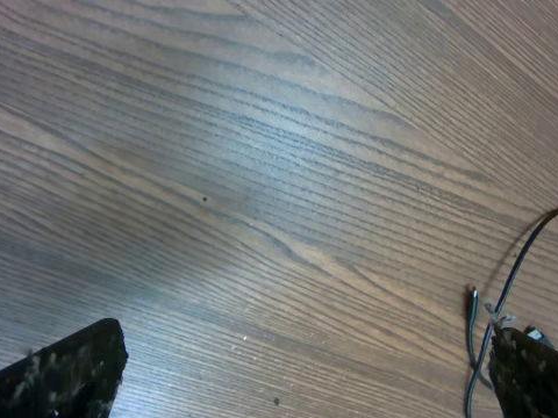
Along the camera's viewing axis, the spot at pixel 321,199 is 28 centimetres out.
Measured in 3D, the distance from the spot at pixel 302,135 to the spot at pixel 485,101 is 16 centimetres.
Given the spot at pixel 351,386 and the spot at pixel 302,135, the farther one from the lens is the spot at pixel 351,386.
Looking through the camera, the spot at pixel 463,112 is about 30 centimetres away.
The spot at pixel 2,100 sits 23 centimetres from the camera.
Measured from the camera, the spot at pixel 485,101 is 30 centimetres away.
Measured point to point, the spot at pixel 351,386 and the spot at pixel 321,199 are 17 centimetres apart.
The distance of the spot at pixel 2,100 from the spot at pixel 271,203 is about 17 centimetres.
